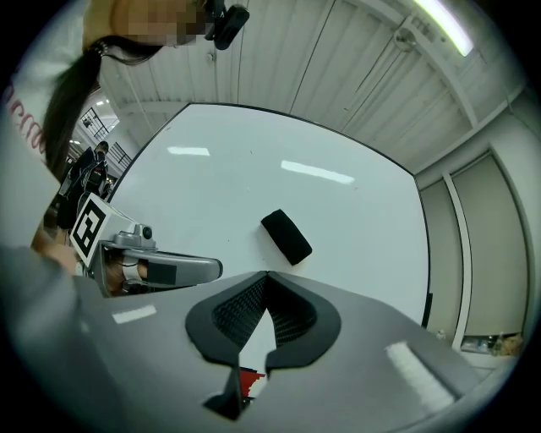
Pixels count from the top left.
What is the depth value of the eraser at 286,238?
[A] 0.158 m
[B] 0.245 m
[B] 0.245 m
Along the viewing direction, how far away is pixel 190,268?
[A] 0.064 m
[B] 0.209 m
[C] 0.116 m
[D] 0.379 m
[C] 0.116 m
How far does pixel 253,176 lie from the point of view of this shot?
[A] 0.787 m
[B] 0.189 m
[C] 0.304 m
[D] 0.489 m
[C] 0.304 m
Going by depth from the camera, is pixel 241,200 the nearer one relative to pixel 239,113?
[A] No
[B] Yes
[B] Yes
Depth reading at pixel 326,228?
[A] 0.435 m
[B] 0.281 m
[B] 0.281 m
The eraser at 286,238 to pixel 326,228, how far?
[A] 0.107 m
[B] 0.152 m
[A] 0.107 m
Pixel 228,282 and pixel 170,202: which of them is farther from the lens?
[A] pixel 228,282
[B] pixel 170,202
[B] pixel 170,202
